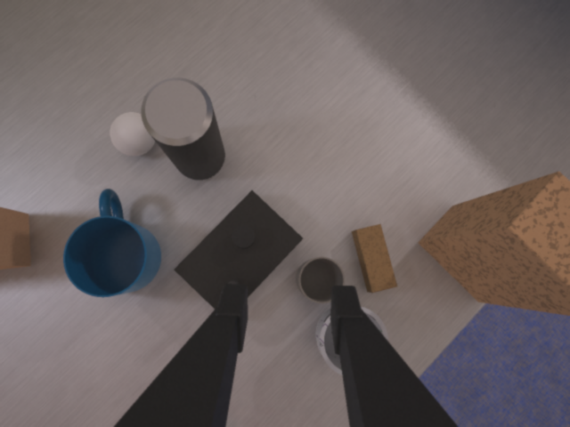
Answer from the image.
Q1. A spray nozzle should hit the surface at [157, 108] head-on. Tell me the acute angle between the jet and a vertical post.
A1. 0°

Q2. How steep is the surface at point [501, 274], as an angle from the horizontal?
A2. 90°

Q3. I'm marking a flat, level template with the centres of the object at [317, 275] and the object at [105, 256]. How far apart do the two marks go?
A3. 192 millimetres

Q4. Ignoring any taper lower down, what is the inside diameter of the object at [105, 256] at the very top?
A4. 67 millimetres

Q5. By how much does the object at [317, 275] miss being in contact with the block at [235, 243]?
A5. 17 millimetres

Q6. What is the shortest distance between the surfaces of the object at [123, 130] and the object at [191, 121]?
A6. 17 millimetres

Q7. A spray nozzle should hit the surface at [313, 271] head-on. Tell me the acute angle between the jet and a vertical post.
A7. 0°

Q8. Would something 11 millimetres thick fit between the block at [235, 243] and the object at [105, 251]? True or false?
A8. true

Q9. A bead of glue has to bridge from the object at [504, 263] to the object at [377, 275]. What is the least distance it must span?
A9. 40 millimetres

